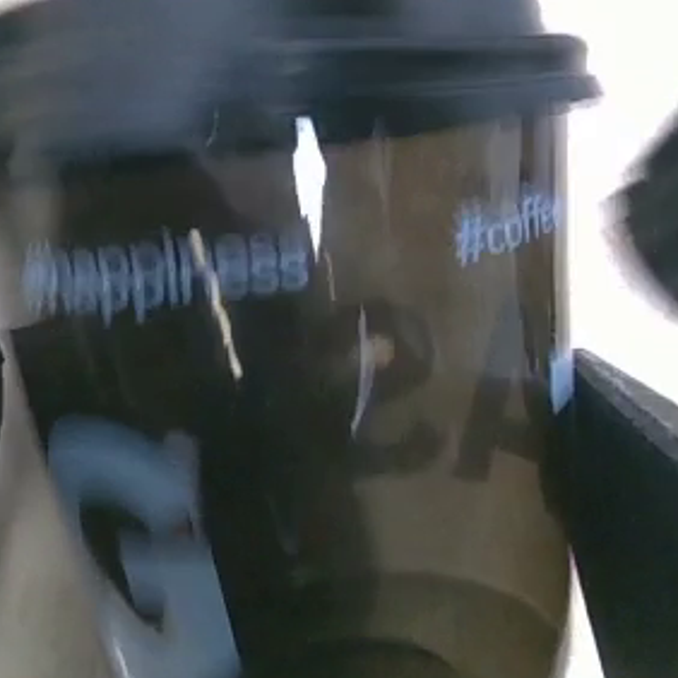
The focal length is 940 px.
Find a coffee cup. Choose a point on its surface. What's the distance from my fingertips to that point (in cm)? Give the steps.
Where the fingertips would meet: pixel (271, 376), depth ≈ 14.8 cm
Coffee cup: pixel (284, 431), depth ≈ 10.0 cm
Forward = object depth − fingertip depth = 10.0 − 14.8 = -4.8 cm
Right of the fingertips ≈ 0.4 cm
Down from the fingertips ≈ -0.2 cm
Distance = √(forward² + right² + down²) = √((-4.8)² + 0.4² + (-0.2)²) = 4.8 cm
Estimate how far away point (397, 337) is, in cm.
10.0
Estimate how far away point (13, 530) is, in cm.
15.4
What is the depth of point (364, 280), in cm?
9.8
